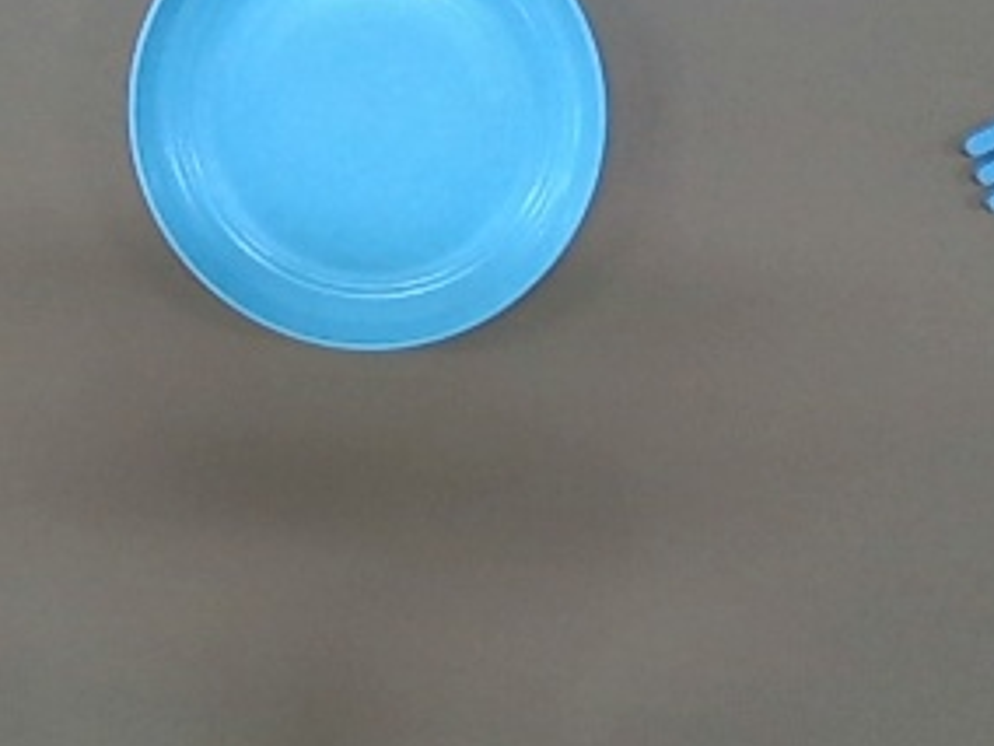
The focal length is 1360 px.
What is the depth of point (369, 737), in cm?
67.3
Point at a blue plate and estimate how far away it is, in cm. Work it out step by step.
Pixel: (369, 89)
Edge pixels: (131, 112), (603, 112)
Span in pixels = 603 - 131 = 472 px
Actual span ≈ 19.7 cm
Depth = focal length · actual span / span in pixels = 1360 · 19.7 / 472 = 56.8 cm
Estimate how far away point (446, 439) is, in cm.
62.7
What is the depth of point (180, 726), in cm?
67.5
